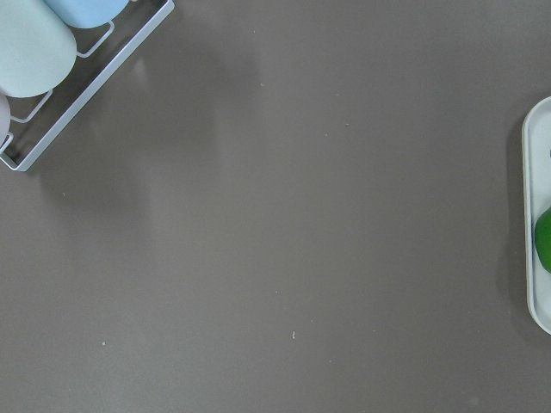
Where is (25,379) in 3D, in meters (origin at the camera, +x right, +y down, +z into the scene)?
(-0.250, 0.170, 0.397)

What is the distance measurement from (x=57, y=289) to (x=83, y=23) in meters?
0.250

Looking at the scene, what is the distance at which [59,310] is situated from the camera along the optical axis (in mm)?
396

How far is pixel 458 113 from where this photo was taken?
37.5 centimetres

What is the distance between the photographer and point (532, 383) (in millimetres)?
369

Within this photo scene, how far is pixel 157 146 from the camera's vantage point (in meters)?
0.391

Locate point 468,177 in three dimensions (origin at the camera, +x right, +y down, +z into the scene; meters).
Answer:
(0.180, -0.029, 0.374)

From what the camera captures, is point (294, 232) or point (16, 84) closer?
point (16, 84)

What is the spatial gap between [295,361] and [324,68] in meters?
0.282

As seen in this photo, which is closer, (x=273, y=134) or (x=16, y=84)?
(x=16, y=84)

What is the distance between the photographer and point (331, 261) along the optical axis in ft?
1.249

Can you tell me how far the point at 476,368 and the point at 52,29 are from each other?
0.456 metres

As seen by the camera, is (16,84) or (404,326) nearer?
(16,84)

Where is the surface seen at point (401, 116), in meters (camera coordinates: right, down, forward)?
(0.119, -0.087, 0.378)

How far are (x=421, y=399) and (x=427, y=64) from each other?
0.315 m

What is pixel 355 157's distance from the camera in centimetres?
38.0

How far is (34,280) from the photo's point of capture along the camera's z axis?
39.7cm

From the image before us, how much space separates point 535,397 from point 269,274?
10.70 inches

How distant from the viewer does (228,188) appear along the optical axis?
0.387 metres

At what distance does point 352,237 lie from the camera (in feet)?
1.246

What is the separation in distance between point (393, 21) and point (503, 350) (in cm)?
32.5
